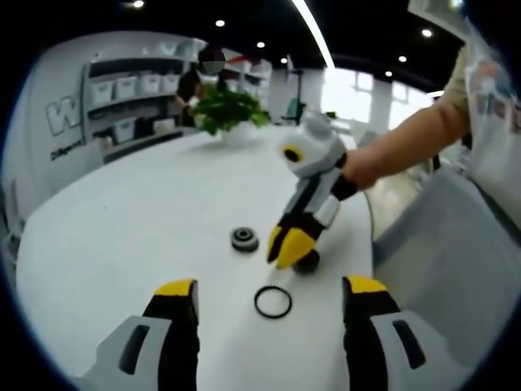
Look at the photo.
Is this statement false or true: the potted plant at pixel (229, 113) is larger than the dark round wheel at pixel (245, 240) in real life?
=> true
If one were laid flat on top of the other, which could end up completely hidden from above, the potted plant or the dark round wheel?
=> the dark round wheel
Assuming they are the same real size, which would fill less of this camera's frame, the dark round wheel or the potted plant?
=> the potted plant
